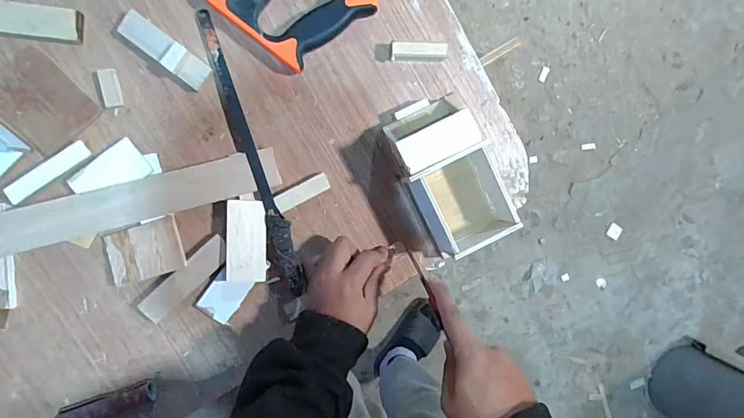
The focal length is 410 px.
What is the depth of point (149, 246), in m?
0.43
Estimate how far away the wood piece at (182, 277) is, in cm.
44.7
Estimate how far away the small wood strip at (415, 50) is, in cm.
46.4
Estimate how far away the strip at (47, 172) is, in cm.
41.3
